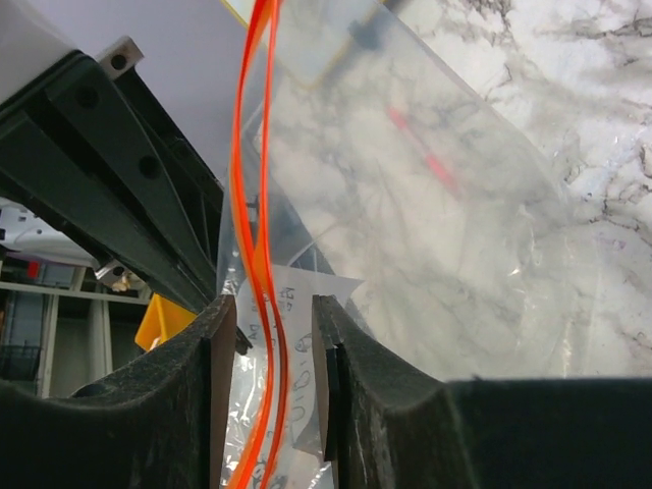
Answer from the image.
1. Estimate the distance between the camera and the point at (514, 139). Tell me briefly.
The depth of the point at (514, 139) is 34.7 cm.
2. Looking from the camera, how much further away is the point at (521, 20) than the point at (31, 59)? Answer in a sentence.
Along the optical axis, the point at (521, 20) is offset behind the point at (31, 59) by 20.8 cm.
3. Between the point at (514, 139) and the point at (411, 94), how far is it? Answer in a sentence.
The real-world distance between the point at (411, 94) and the point at (514, 139) is approximately 13.7 cm.
4. At what distance from the camera does the point at (411, 94) appear? Tell me briefly.
The camera depth at the point at (411, 94) is 44.9 cm.
5. Find the distance between the point at (388, 119) and the camera. Answer in a sentence.
From the lens, the point at (388, 119) is about 46.9 cm away.
6. At what distance from the camera does the point at (242, 402) appear? Tell me briefly.
The depth of the point at (242, 402) is 16.8 cm.
